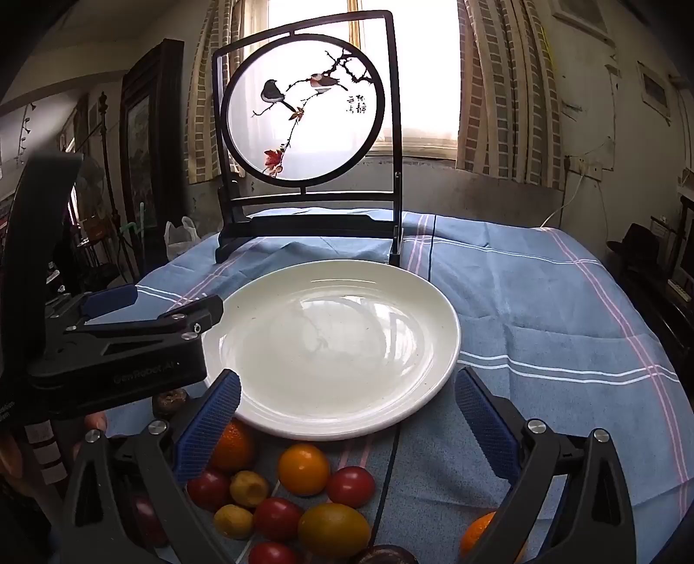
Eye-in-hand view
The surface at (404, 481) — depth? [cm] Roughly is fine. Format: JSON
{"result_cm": 15}
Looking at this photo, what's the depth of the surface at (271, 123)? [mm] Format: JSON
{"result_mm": 388}
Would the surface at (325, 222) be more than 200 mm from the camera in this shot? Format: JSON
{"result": true}
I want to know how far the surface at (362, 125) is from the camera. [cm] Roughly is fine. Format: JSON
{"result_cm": 38}
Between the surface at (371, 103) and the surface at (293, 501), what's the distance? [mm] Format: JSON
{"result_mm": 508}
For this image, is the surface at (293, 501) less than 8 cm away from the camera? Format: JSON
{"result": false}
